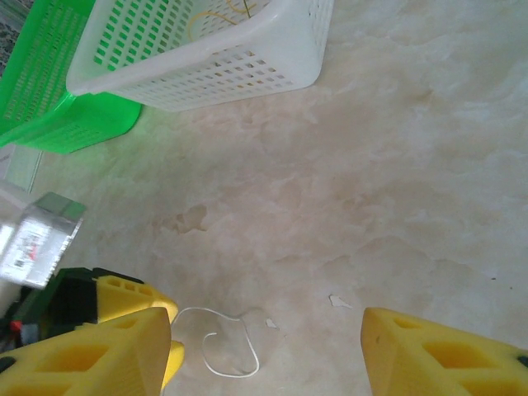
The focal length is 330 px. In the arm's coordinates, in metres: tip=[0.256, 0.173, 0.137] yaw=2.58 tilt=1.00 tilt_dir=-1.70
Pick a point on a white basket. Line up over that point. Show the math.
White basket: at (136, 54)
Where the gripper would land: (382, 334)
Offset right in the picture ≈ -0.205 m
Offset up in the picture ≈ 0.292 m
Picture right, in the arm's axes = (cos(yaw), sin(yaw)) = (cos(2.58), sin(2.58)) = (-0.846, 0.533)
Picture up, in the arm's axes = (-sin(yaw), cos(yaw)) = (-0.533, -0.846)
Move = offset right * picture right + offset up * picture up = -0.205 * (-0.846, 0.533) + 0.292 * (-0.533, -0.846) = (0.018, -0.356) m
Target = tip + move = (0.256, 0.173) + (0.018, -0.356) = (0.274, -0.183) m
Length of the move = sqrt(0.018^2 + (-0.356)^2) = 0.356 m
Lined up before moving (within 0.02 m)? 0.356 >= 0.02, so no
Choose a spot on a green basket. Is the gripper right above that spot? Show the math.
Green basket: at (46, 119)
Where the gripper would land: (382, 334)
Offset right in the picture ≈ -0.285 m
Offset up in the picture ≈ 0.213 m
Picture right, in the arm's axes = (cos(yaw), sin(yaw)) = (cos(2.58), sin(2.58)) = (-0.846, 0.533)
Picture up, in the arm's axes = (-sin(yaw), cos(yaw)) = (-0.533, -0.846)
Move = offset right * picture right + offset up * picture up = -0.285 * (-0.846, 0.533) + 0.213 * (-0.533, -0.846) = (0.128, -0.332) m
Target = tip + move = (0.256, 0.173) + (0.128, -0.332) = (0.384, -0.159) m
Length of the move = sqrt(0.128^2 + (-0.332)^2) = 0.356 m
Lined up (within 0.02 m)? 0.356 >= 0.02, so no
